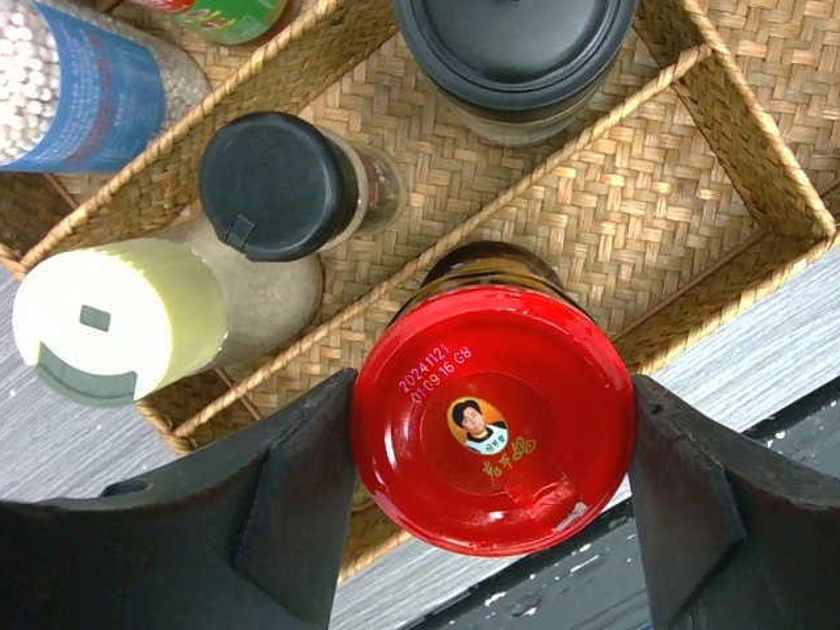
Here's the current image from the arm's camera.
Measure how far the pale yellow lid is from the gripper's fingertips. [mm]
108
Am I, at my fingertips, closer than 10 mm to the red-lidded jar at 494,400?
No
